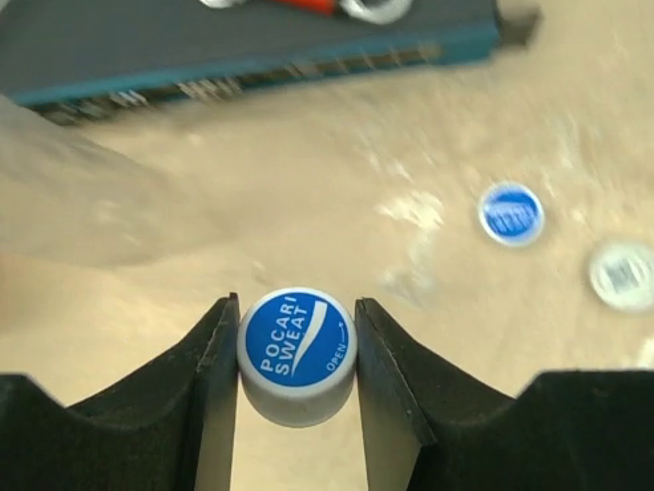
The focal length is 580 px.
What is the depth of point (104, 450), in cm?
4.3
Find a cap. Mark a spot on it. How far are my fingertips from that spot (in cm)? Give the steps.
Where the fingertips would meet: pixel (298, 320), depth ≈ 14.6 cm
Cap: pixel (295, 351), depth ≈ 11.6 cm
Ahead = object depth - fingertip depth = 11.6 - 14.6 = -3.0 cm
Right of the fingertips ≈ 0.0 cm
Down from the fingertips ≈ -0.1 cm
Straight-line distance = √(ahead² + right² + down²) = √((-3.0)² + 0.0² + (-0.1)²) = 3.0 cm
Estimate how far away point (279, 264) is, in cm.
30.8
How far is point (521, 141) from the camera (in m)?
0.289
